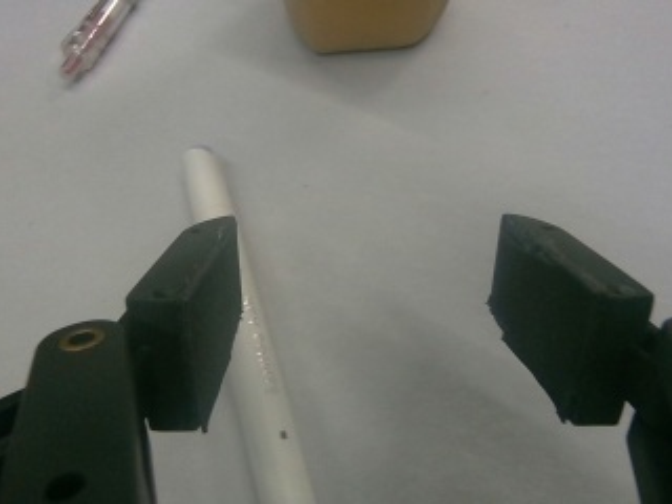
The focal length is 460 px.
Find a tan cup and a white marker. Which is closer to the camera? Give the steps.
Tan cup: at (341, 26), depth: about 17.7 cm
White marker: at (253, 379), depth: about 11.7 cm
Depths: 11.7 < 17.7
Closer to the camera: white marker
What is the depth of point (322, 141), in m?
0.17
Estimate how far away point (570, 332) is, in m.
0.08
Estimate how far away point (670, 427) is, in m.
0.06
